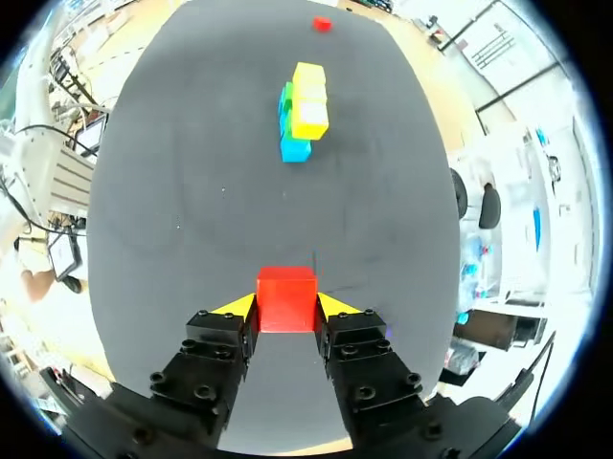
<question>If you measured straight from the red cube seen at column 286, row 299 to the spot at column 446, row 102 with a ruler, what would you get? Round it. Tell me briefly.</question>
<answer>Looks like 270 cm.</answer>
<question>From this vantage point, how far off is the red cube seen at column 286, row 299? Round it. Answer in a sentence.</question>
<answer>Its depth is about 9 cm.</answer>
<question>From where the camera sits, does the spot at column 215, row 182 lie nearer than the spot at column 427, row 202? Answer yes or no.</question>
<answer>yes</answer>
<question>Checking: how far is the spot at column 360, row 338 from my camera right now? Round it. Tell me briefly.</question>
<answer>7 cm or so.</answer>
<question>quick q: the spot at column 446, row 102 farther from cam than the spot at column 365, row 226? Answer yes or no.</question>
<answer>yes</answer>
